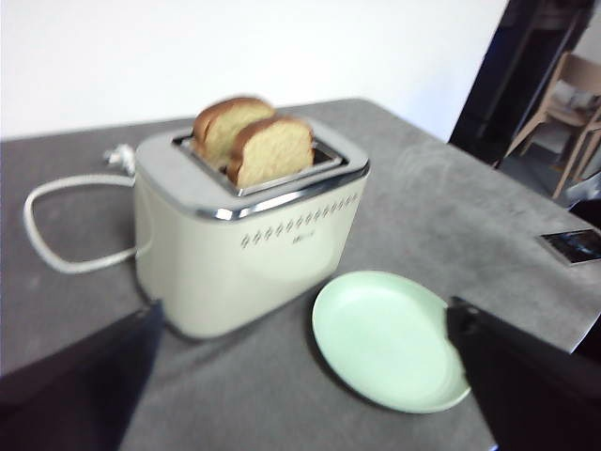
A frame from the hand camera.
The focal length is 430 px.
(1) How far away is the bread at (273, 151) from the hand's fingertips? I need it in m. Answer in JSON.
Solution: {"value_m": 0.314}
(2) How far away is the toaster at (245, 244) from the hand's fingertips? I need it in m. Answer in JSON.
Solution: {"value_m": 0.269}
